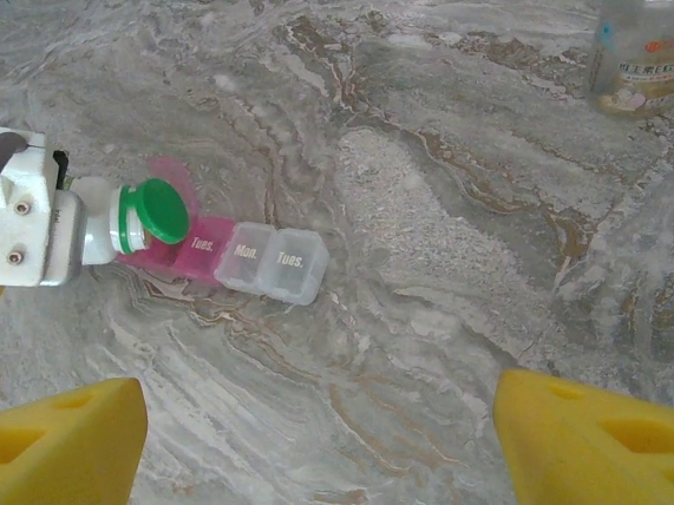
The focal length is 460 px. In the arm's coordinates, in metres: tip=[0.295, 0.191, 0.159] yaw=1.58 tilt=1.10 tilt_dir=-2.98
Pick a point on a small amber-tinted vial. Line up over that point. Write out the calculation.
Small amber-tinted vial: at (645, 40)
Spot straight below the gripper: (409, 482)
Gap right in the image ≈ 0.148 m
Gap up in the image ≈ 0.177 m
Image right, in the arm's axes = (cos(yaw), sin(yaw)) = (cos(1.58), sin(1.58)) = (-0.009, 1.000)
Image up, in the arm's axes = (-sin(yaw), cos(yaw)) = (-1.000, -0.009)
Move = gap right · image right + gap up · image up = 0.148 · (-0.009, 1.000) + 0.177 · (-1.000, -0.009) = (-0.178, 0.146) m
Target = tip + move = (0.295, 0.191) + (-0.178, 0.146) = (0.117, 0.337) m
Distance to move = √((-0.178)² + 0.146²) = 0.230 m
Lined up to begin with (within 0.02 m)? 0.230 ≥ 0.02, so no
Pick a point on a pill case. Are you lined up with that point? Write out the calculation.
Pill case: at (254, 260)
Spot straight below the gripper: (409, 482)
Gap right in the image ≈ -0.069 m
Gap up in the image ≈ 0.112 m
Image right, in the arm's axes = (cos(yaw), sin(yaw)) = (cos(1.58), sin(1.58)) = (-0.009, 1.000)
Image up, in the arm's axes = (-sin(yaw), cos(yaw)) = (-1.000, -0.009)
Move = gap right · image right + gap up · image up = -0.069 · (-0.009, 1.000) + 0.112 · (-1.000, -0.009) = (-0.111, -0.070) m
Target = tip + move = (0.295, 0.191) + (-0.111, -0.070) = (0.184, 0.121) m
Distance to move = √((-0.111)² + (-0.070)²) = 0.131 m
Lined up (within 0.02 m)? 0.131 ≥ 0.02, so no
